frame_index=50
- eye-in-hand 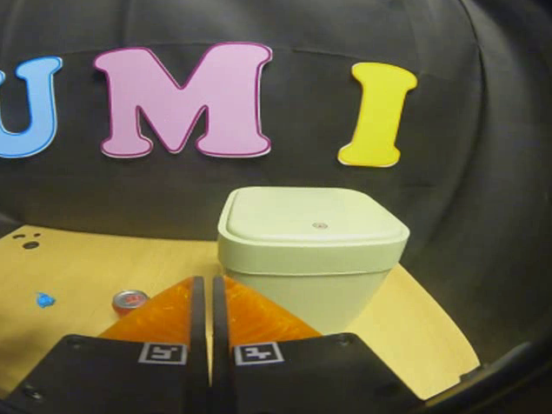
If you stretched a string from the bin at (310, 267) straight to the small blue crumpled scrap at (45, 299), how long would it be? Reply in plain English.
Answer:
Roughly 51.9 cm.
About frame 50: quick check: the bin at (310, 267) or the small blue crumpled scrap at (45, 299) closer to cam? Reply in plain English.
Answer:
The bin is closer.
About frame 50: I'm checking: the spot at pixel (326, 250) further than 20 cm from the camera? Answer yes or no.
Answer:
Yes.
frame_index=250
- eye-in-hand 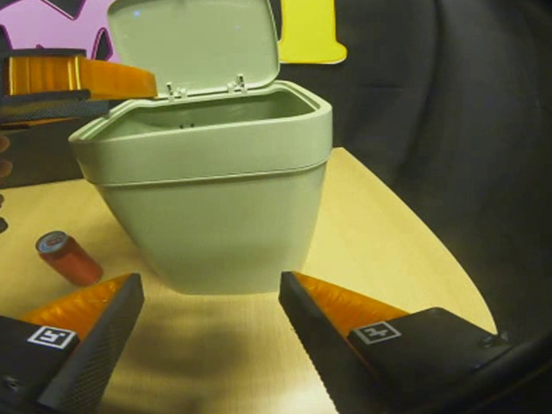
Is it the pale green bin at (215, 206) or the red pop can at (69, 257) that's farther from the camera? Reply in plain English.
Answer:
The red pop can is the farther one.
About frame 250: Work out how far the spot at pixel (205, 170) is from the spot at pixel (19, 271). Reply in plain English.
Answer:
Straight line: 47.3 cm.
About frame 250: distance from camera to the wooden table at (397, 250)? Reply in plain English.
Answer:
Maybe 40.7 cm.
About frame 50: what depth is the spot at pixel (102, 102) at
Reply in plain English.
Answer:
Maybe 41.8 cm.
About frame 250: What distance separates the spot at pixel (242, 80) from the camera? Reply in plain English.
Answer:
Around 30.5 cm.
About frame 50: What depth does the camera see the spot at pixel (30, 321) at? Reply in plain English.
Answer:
Depth: 27.7 cm.
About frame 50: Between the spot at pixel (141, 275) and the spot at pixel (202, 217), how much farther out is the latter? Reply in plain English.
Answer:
8.8 cm more distance.
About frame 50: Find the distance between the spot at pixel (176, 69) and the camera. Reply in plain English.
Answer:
Depth: 41.8 cm.
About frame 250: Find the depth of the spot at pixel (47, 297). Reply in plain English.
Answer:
27.7 cm or so.
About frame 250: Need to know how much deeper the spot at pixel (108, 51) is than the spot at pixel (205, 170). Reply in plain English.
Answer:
The spot at pixel (108, 51) sits 15.0 cm further back.
